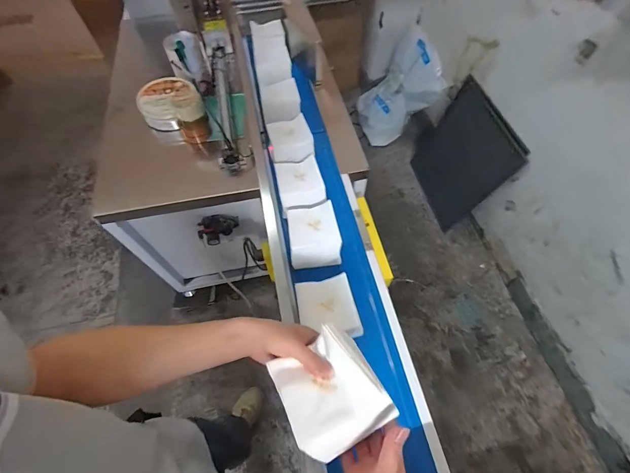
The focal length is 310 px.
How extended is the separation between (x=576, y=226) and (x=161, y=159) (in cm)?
157.0

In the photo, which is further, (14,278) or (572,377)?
(14,278)

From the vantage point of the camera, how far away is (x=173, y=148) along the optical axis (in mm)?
1076

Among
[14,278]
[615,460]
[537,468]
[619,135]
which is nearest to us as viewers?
[619,135]

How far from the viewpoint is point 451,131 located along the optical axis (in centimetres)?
174.2

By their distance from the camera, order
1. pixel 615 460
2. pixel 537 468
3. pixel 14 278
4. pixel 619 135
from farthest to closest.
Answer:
1. pixel 14 278
2. pixel 537 468
3. pixel 615 460
4. pixel 619 135

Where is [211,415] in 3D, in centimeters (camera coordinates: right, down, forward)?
(-41.8, 72.1, 126.2)

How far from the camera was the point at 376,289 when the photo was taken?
0.772 m

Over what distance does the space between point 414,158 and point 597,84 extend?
40.81 inches

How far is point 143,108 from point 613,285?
1711mm

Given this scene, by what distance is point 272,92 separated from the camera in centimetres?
99.4

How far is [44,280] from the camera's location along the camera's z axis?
63.99 inches

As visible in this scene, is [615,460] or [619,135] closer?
[619,135]

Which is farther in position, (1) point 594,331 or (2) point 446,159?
(2) point 446,159

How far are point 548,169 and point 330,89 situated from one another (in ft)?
3.050

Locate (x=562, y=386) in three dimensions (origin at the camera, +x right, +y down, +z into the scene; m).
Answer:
(1.008, 0.612, 1.273)

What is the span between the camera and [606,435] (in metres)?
1.152

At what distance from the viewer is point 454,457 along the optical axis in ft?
4.092

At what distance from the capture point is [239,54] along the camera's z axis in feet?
4.028

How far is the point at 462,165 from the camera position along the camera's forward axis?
1.668m

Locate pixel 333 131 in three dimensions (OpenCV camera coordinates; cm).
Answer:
(6.9, -39.0, 116.5)

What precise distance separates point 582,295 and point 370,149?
4.589 ft

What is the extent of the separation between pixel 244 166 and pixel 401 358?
69.2 cm
